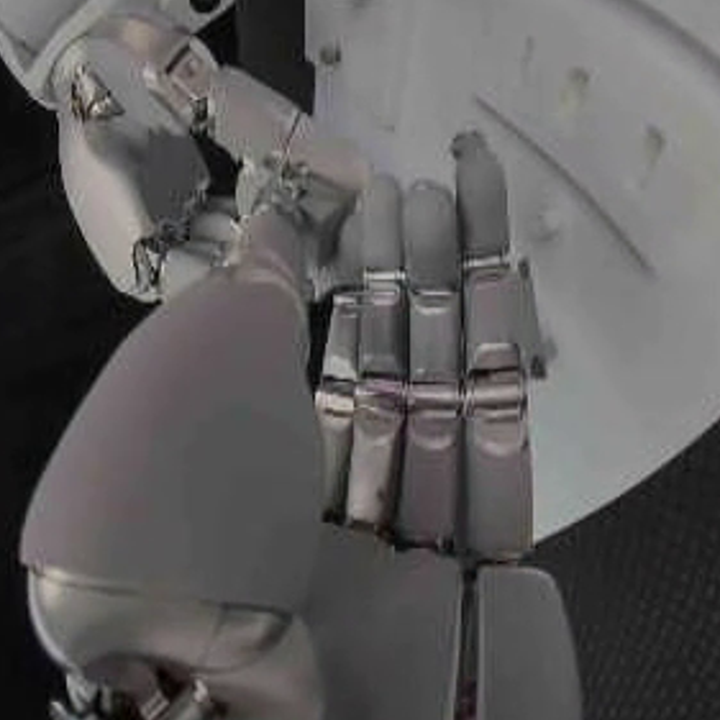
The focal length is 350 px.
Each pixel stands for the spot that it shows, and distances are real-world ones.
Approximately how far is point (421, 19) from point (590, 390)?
18.5 cm

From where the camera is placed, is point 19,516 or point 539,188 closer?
point 539,188

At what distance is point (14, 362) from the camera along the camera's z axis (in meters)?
0.62

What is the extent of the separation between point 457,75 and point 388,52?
0.192ft

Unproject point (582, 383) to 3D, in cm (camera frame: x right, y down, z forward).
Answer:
(11.4, 1.1, 16.5)

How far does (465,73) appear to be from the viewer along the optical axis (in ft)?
0.53

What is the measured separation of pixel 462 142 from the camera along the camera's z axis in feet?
0.54

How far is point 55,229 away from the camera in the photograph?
85.9 centimetres

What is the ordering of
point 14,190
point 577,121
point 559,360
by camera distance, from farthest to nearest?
point 14,190
point 559,360
point 577,121

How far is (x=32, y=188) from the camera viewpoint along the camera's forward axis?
0.94 metres

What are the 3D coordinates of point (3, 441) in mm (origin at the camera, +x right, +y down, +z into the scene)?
(-809, 182, 533)

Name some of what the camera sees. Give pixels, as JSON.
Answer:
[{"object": "board", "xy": [682, 39]}]

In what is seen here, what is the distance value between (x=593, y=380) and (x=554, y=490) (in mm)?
63

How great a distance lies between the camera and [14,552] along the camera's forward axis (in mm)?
448

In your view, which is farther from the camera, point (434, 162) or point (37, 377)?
point (37, 377)

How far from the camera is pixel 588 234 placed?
0.460ft

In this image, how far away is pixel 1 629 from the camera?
1.220ft

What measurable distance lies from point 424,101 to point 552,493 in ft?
0.67
